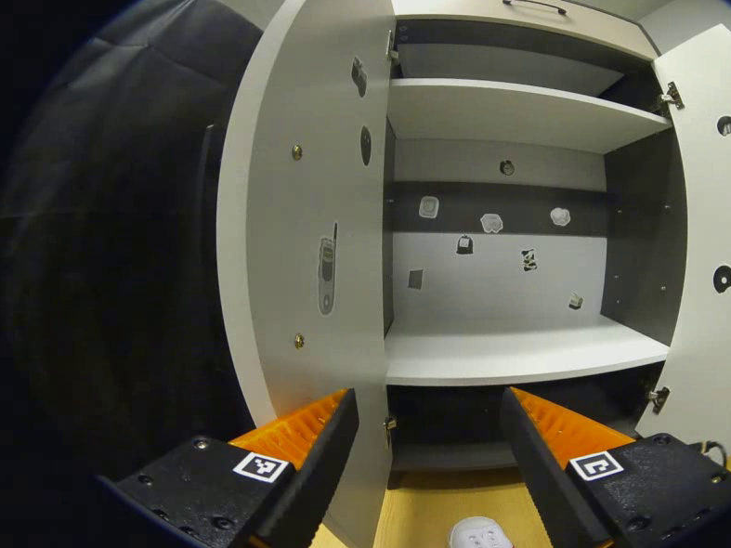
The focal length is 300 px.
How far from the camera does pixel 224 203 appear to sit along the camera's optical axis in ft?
0.341

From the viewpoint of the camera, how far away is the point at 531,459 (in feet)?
0.259

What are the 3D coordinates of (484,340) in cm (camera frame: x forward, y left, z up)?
(47.7, -20.3, -13.5)

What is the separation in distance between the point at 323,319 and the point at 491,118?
466 millimetres

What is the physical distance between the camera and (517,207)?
1.774 feet

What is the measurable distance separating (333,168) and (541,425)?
19.7cm

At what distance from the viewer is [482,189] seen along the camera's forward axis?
1.813ft

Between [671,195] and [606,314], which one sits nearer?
[671,195]

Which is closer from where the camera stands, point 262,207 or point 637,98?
point 262,207

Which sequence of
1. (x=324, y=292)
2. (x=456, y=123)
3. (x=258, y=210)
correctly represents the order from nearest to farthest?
(x=258, y=210), (x=324, y=292), (x=456, y=123)

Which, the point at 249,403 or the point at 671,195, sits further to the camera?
the point at 671,195

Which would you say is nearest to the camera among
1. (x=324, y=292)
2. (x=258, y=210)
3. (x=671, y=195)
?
(x=258, y=210)

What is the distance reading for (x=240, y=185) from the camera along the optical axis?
101 mm

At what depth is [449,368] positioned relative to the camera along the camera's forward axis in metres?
0.385

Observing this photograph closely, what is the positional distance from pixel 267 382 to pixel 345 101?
0.203 m

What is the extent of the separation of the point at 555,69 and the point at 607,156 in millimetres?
260

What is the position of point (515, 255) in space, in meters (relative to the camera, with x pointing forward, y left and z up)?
(0.558, -0.310, 0.041)

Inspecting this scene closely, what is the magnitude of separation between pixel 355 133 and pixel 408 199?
396mm

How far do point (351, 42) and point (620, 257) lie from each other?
63.7 cm

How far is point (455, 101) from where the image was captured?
362mm

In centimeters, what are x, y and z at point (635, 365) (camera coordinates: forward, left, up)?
(28.2, -38.4, -16.6)

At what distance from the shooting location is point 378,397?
324mm

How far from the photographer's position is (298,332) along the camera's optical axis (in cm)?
14.7
